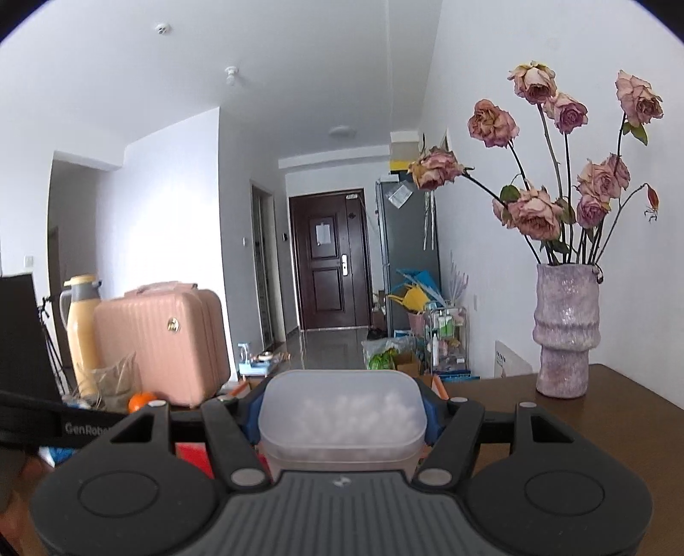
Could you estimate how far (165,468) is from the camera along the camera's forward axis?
5.3 cm

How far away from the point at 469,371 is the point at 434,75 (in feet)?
7.459

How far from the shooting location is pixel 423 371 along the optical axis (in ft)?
7.513

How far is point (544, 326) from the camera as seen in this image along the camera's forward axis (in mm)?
485

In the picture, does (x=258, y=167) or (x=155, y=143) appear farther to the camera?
(x=258, y=167)

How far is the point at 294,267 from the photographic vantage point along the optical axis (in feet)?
16.225

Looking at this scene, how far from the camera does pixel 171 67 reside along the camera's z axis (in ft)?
5.537

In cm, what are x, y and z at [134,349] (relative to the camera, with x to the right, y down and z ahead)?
(-43.7, 8.5, 56.1)

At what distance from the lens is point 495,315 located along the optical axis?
4.829 feet

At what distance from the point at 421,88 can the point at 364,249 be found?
8.831 feet

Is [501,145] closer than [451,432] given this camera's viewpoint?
No

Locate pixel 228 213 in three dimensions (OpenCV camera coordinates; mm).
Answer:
(-1135, -940, 2906)

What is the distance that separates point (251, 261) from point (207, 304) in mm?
3012

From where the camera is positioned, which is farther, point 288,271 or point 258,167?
point 288,271

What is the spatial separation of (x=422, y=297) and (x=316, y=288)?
2.603 meters

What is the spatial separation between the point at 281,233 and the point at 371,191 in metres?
1.488

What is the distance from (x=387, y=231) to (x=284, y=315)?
6.685 feet

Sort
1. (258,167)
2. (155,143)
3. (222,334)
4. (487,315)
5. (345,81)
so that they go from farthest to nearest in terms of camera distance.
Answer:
(258,167) → (155,143) → (345,81) → (487,315) → (222,334)

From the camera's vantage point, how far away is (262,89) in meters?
2.367

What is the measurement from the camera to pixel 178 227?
2751 millimetres

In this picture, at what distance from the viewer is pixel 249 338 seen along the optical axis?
3.325 meters

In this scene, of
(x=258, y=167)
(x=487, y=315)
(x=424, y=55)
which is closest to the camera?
(x=487, y=315)

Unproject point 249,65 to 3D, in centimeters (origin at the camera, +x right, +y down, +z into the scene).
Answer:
(-76.7, -197.7, 193.9)
